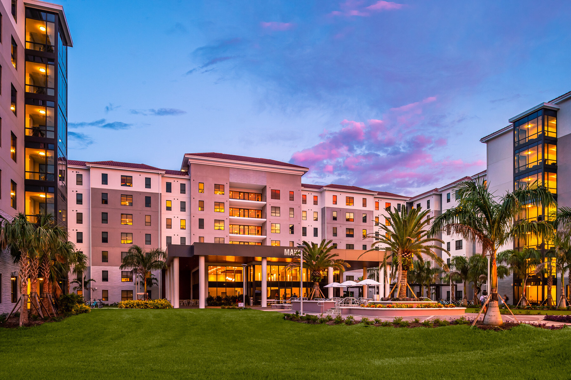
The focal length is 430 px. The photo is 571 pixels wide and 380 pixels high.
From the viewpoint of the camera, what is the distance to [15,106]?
3133 cm

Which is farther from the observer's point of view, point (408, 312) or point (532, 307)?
point (532, 307)

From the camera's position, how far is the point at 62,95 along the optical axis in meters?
39.3

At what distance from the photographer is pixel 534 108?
53.6 meters

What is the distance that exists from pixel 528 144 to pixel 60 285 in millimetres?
55392

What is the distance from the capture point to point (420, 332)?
64.0 feet

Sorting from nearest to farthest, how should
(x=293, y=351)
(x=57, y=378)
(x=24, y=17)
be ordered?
(x=57, y=378)
(x=293, y=351)
(x=24, y=17)

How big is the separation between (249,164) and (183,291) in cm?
2215

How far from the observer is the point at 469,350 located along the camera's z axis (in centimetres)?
1620

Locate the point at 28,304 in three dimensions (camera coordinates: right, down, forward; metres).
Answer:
(-17.81, 7.98, 29.84)

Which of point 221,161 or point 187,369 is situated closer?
point 187,369

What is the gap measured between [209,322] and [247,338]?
684cm

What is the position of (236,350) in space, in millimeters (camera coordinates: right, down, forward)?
(-2063, 6763, 18109)

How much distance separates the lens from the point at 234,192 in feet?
233

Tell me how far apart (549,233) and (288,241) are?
52.9m

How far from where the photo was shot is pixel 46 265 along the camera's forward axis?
2650 centimetres

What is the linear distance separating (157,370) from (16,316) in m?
15.9

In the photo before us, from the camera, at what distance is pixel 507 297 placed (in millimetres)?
55031

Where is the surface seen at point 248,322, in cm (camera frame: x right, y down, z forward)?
(-241, 858, 2788)

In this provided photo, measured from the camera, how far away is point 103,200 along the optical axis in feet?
210

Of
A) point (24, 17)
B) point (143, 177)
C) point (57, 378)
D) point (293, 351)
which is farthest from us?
point (143, 177)

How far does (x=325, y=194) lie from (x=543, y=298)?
1503 inches

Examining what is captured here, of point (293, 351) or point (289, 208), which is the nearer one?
point (293, 351)
